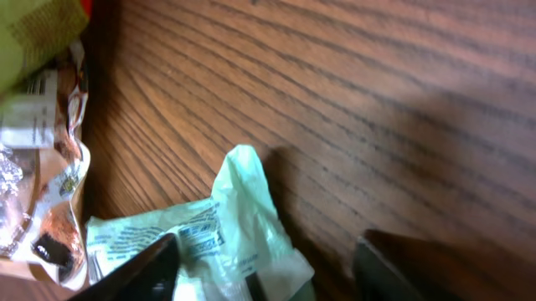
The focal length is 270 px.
* **L/R of the pale green packet seen at (226, 226) w.r.t. gripper:** left
* **the pale green packet seen at (226, 226) distance from viewpoint (centimeters):** 9
